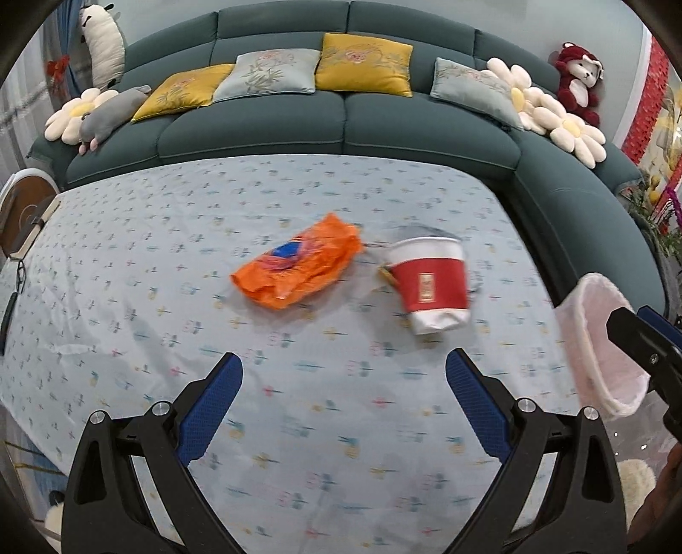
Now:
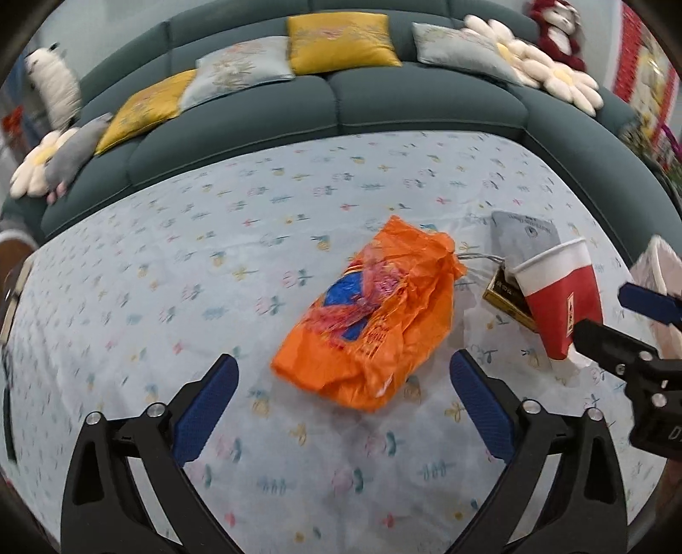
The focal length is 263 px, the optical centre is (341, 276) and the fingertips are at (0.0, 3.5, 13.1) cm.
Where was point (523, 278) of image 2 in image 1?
[392, 255]
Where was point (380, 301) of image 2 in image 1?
[303, 258]
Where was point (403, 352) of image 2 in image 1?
[303, 283]
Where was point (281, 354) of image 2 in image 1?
[237, 272]
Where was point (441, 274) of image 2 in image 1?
[345, 249]
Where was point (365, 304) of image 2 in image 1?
[295, 260]
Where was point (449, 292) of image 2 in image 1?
[347, 260]
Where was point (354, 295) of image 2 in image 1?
[291, 254]
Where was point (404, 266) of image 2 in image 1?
[325, 242]
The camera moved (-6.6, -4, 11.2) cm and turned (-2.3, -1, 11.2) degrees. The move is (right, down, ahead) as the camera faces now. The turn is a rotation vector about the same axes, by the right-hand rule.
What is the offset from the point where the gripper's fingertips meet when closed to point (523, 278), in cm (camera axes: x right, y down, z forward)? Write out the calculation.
Same point in image 1: (392, 255)
Lens distortion: too large to triangulate
Depth ≈ 13.6 cm
Right of the camera ≈ 11.4 cm
Down from the camera ≈ 0.1 cm
From the fingertips = (right, down, depth) - fingertips = (11.4, 0.1, 13.6) - (0.0, 3.5, 13.1) = (11.4, -3.4, 0.5) cm
Between the fingers? no
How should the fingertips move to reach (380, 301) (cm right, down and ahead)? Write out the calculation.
Same point in image 1: (303, 258)
Lens distortion: small
Corrected for the turn = (303, 258) rotated by (2.3, 1, -11.2) degrees = (304, 255)
Parallax in x = 304 - 380 = -76 px
Pixels from centre = 304 - 341 = -37 px
Depth = (focal length * move right - pixels from centre * move ahead) / parallax = (263 * (-6.6) - (-37) * 11.2) / (-76) = (-1735.8 - (-414.4)) / (-76) = -1321.4 / (-76) = 17.4 cm
Right of the camera = (x - centre x) * depth / focal length = (380 - 341) * 17.4 / 263 = 2.6 cm
Down from the camera = (y - centre y) * depth / focal length = (301 - 276) * 17.4 / 263 = 1.7 cm
From the fingertips = (right, down, depth) - fingertips = (2.6, 1.7, 17.4) - (0.0, 3.5, 13.1) = (2.6, -1.8, 4.3) cm
Between the fingers? no
